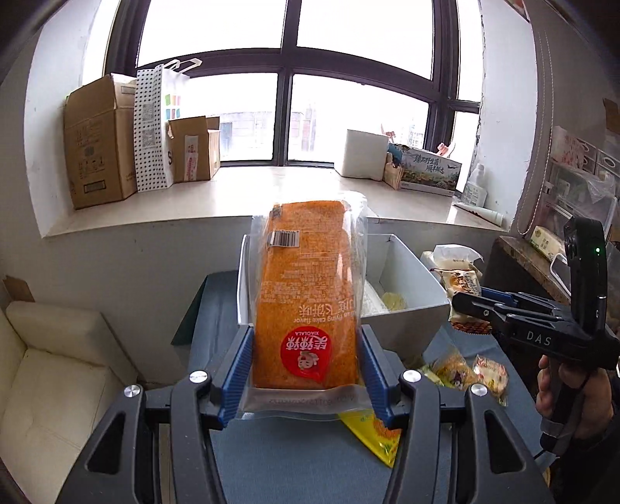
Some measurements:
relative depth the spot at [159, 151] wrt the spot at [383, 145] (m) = -0.205
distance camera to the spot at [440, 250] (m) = 0.447
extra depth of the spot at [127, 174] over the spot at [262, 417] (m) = 0.257
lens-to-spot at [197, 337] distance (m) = 0.357
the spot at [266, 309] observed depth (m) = 0.122
